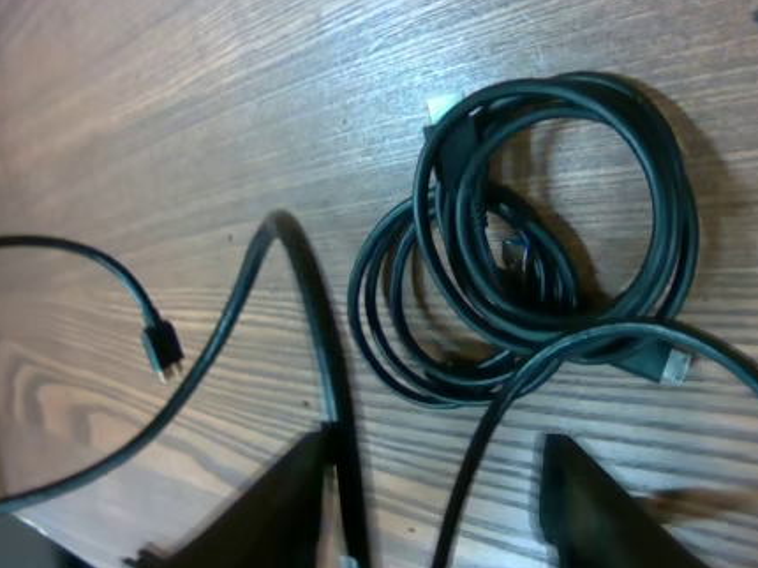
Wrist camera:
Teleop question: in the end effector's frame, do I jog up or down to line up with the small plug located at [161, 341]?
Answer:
down
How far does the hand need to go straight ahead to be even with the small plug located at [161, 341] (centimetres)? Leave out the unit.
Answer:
15.4
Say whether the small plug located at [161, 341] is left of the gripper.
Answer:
yes
